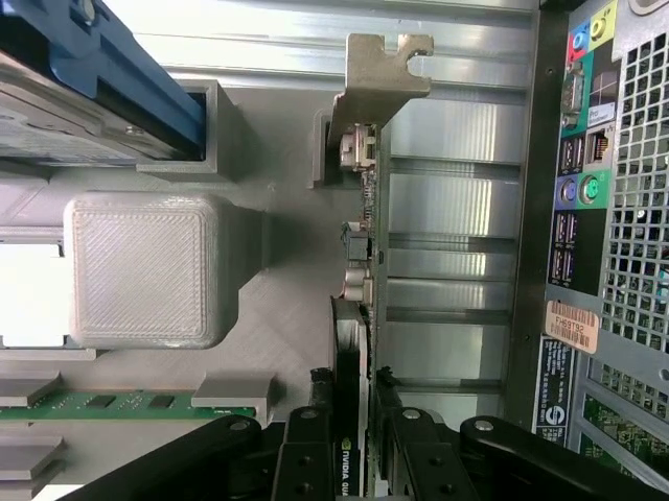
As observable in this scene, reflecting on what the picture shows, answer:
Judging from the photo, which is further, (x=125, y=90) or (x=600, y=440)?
(x=600, y=440)

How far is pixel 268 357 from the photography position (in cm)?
21.8

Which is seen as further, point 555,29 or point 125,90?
point 555,29

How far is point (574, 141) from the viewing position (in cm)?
19.0

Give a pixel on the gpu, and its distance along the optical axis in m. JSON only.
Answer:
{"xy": [358, 314], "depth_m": 0.146}

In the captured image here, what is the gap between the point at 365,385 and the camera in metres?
0.14

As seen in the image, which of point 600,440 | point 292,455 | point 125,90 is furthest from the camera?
point 600,440

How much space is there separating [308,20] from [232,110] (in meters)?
0.07

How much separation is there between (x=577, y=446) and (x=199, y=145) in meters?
0.23

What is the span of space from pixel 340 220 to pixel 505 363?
117 mm

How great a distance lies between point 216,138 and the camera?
16.9cm

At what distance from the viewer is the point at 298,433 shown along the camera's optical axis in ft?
0.31

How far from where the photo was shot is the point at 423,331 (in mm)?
224

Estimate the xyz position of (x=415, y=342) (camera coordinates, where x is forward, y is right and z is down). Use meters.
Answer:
(0.225, 0.045, 0.048)

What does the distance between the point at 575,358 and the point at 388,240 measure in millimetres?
115

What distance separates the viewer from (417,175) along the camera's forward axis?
0.22 metres

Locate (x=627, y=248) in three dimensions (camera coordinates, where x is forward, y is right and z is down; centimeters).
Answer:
(15.8, 11.4, -0.2)

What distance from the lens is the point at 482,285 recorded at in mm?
223
